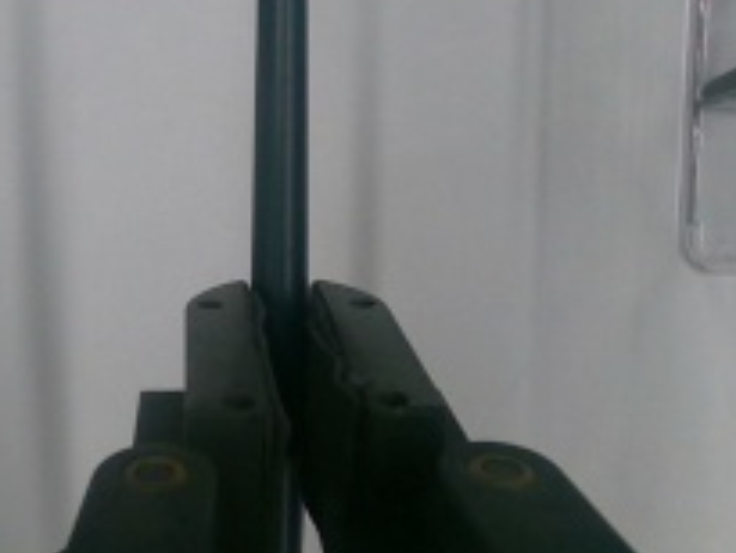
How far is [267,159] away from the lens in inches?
3.46

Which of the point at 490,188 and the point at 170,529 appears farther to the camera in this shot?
the point at 490,188

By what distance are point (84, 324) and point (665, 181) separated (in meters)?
0.16

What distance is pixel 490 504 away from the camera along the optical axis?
0.07 metres

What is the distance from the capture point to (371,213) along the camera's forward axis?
0.20 meters

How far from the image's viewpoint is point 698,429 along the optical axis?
0.753 feet

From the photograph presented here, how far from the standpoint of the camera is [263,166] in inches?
3.47

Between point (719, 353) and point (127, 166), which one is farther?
point (719, 353)

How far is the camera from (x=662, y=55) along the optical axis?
8.68 inches

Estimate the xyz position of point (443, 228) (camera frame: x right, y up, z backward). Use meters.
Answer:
(0.018, 0.012, -0.210)

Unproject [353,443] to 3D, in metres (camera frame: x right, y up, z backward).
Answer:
(-0.002, -0.016, -0.077)

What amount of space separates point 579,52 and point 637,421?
0.10 m

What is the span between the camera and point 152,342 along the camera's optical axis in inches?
7.62

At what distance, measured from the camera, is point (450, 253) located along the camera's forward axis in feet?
0.69

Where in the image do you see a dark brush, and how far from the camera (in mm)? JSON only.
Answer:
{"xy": [278, 102], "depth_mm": 86}

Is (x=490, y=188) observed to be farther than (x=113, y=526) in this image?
Yes

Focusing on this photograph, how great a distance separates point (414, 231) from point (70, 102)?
0.09 meters

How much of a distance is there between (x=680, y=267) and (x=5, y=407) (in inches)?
7.10
